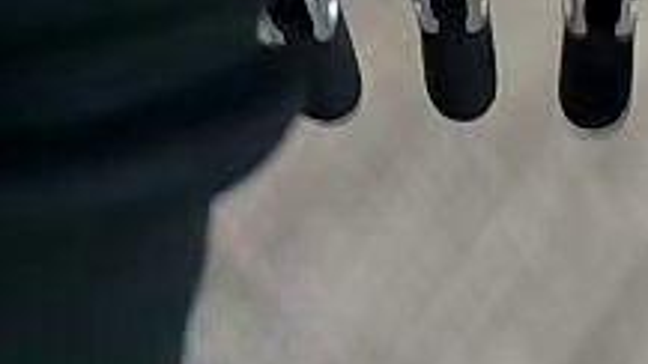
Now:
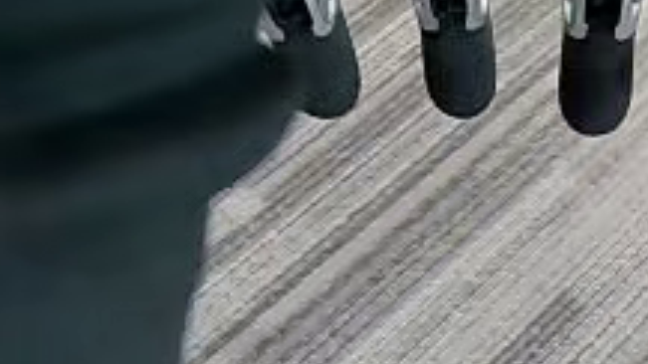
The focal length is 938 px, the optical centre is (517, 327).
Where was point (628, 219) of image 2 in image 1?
out of view
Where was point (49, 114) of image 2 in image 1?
on the gripper
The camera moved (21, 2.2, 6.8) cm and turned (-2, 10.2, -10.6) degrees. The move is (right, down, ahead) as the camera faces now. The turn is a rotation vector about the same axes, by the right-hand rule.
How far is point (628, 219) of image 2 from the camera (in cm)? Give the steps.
In image 1: out of view, so can't triangulate
Depth by eye ≈ 64.2 cm
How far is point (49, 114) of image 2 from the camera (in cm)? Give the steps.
In image 1: it moves with the camera, so can't triangulate
Depth by eye ≈ 5.0 cm
